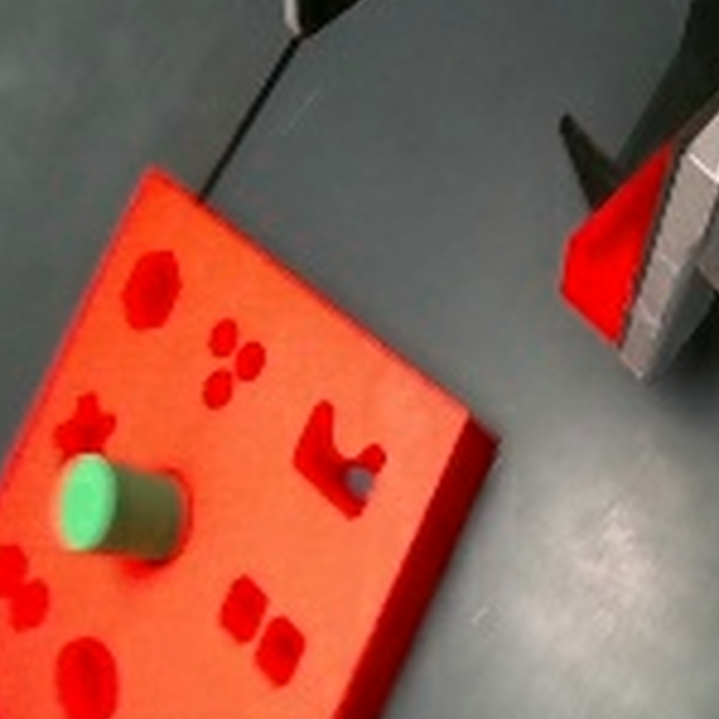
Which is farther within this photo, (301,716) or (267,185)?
(267,185)

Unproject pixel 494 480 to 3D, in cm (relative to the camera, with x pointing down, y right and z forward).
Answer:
(4.4, 6.6, 36.8)

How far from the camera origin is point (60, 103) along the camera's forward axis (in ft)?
1.487

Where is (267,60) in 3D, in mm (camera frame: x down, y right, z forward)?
(-140, -57, 470)

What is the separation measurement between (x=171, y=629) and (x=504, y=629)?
158mm

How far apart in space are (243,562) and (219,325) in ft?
0.306

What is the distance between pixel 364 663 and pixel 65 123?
296 mm

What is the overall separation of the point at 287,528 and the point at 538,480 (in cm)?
11.9

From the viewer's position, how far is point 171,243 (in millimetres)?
424

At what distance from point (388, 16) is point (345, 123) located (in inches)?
2.20

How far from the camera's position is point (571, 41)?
39.1cm

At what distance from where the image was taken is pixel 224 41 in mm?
462

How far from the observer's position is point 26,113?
451 mm

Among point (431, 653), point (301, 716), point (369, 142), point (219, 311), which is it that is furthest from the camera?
point (369, 142)

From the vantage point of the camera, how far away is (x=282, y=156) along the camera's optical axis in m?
0.465

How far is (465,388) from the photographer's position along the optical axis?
0.383 metres

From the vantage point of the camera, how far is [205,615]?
36.9 cm

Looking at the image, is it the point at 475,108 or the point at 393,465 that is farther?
the point at 475,108

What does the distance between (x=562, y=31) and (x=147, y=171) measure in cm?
25.6

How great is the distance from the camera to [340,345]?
363mm

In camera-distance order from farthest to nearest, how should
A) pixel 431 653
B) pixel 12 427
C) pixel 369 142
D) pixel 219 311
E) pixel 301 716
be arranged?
pixel 12 427 → pixel 369 142 → pixel 219 311 → pixel 431 653 → pixel 301 716

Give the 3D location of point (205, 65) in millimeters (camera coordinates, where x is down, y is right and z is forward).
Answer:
(-135, -94, 464)

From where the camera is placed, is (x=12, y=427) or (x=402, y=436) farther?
(x=12, y=427)
